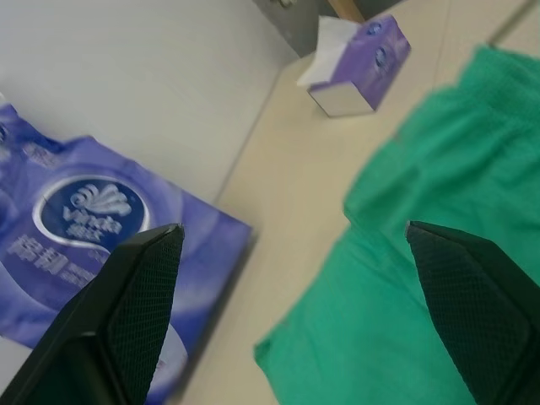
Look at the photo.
the point at column 440, row 315 z-depth (cm): 8.5
measured depth of the point at column 216, row 213 (cm): 45.4
closer: the point at column 326, row 92 or the point at column 265, row 379: point at column 265, row 379
the point at column 437, row 312 observed depth (cm): 8.7
the point at column 398, row 54 distance from viewpoint (cm): 46.7
depth reading for the point at column 118, row 209 (cm): 42.5
range the point at column 326, row 92 to the point at column 437, row 312 (cm): 44.9
